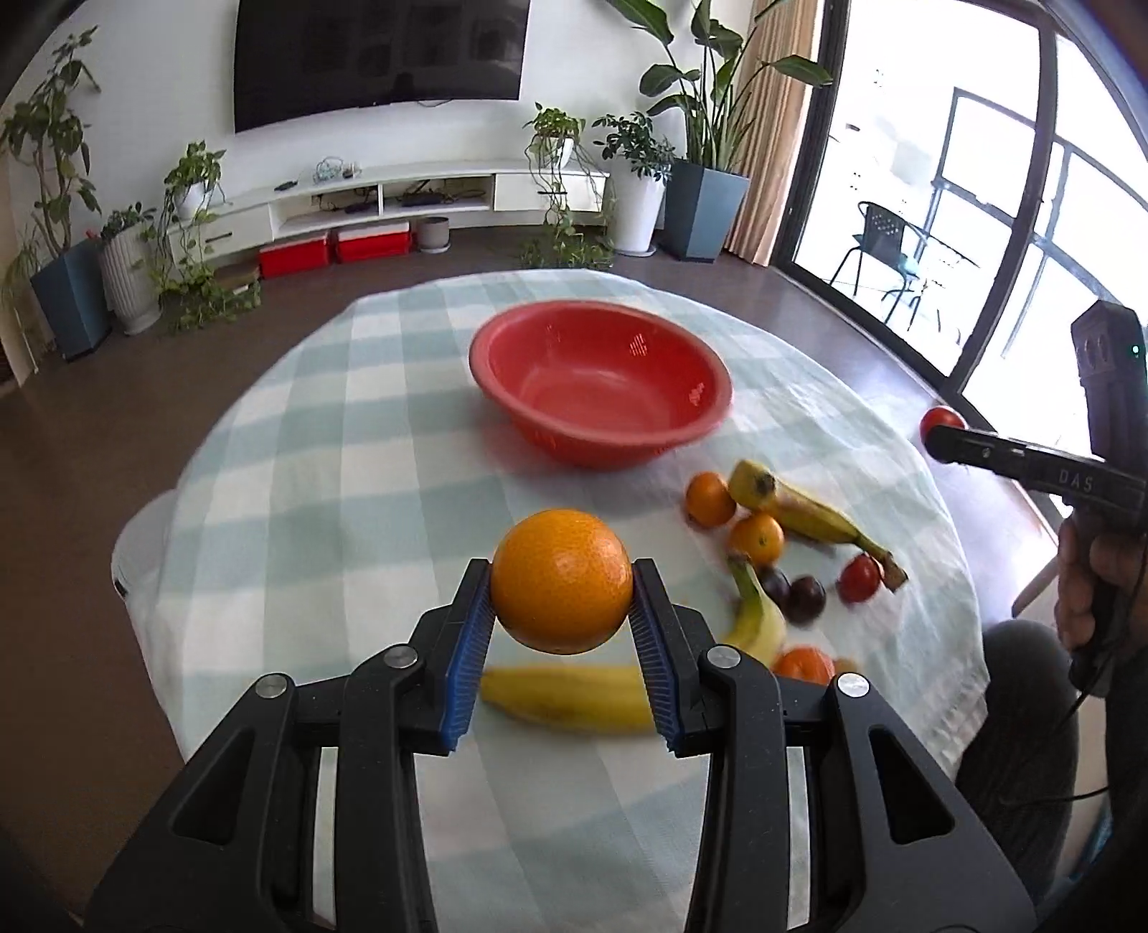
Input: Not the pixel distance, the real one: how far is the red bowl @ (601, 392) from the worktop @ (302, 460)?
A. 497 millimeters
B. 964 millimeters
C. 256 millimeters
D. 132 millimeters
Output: C
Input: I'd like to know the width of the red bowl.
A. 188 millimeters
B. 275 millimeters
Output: A
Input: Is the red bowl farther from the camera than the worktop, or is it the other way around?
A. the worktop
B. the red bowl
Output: B
